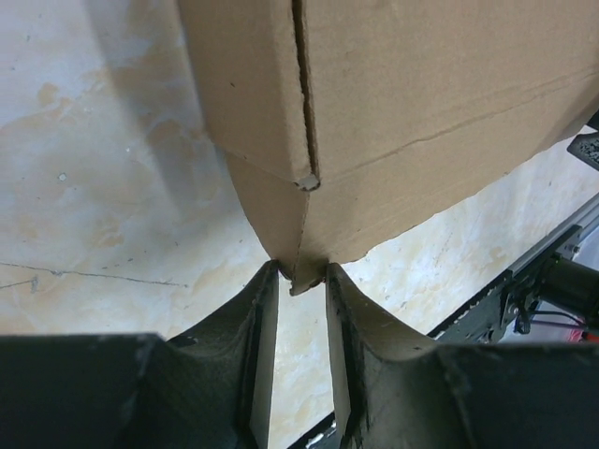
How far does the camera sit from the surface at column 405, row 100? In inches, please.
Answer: 4.4 inches
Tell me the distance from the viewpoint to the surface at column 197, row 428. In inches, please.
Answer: 1.9 inches
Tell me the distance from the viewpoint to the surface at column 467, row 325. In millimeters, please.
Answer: 401 millimeters
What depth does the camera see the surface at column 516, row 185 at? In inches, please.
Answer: 13.7 inches
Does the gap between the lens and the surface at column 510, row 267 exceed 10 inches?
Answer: yes
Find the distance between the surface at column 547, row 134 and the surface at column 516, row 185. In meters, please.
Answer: 0.154 meters
